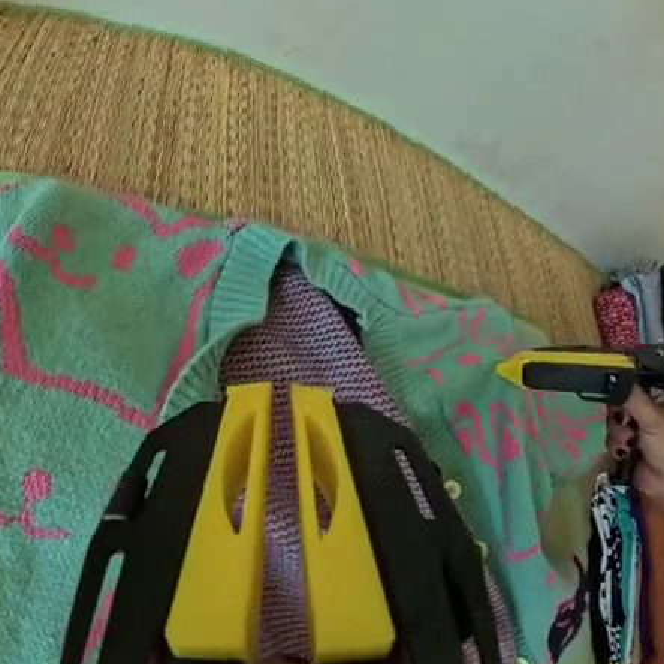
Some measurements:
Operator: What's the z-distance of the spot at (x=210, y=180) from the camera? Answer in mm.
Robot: 344 millimetres
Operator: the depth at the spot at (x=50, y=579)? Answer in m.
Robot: 0.146 metres
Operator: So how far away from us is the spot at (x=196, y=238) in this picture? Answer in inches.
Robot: 11.4 inches
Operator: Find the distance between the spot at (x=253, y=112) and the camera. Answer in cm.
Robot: 40.5 centimetres
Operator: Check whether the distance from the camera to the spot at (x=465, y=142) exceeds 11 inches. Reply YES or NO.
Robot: YES
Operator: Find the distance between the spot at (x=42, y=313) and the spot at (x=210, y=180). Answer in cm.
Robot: 20.2 centimetres
